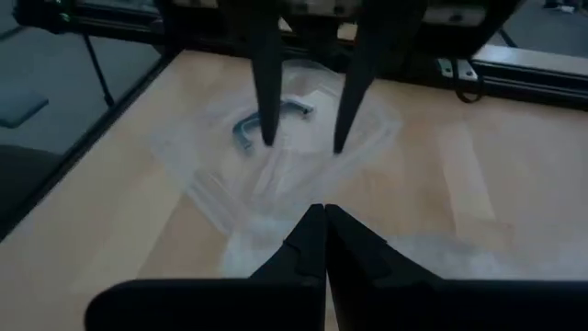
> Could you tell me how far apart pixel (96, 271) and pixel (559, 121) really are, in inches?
Estimated: 22.0 in.
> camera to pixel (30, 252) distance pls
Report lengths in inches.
About 9.2 in.
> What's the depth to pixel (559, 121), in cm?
About 40.1 cm from the camera.
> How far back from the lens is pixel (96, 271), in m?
The camera is 0.226 m from pixel (96, 271).
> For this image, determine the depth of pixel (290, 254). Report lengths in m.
Approximately 0.068 m.
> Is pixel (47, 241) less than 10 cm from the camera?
No.
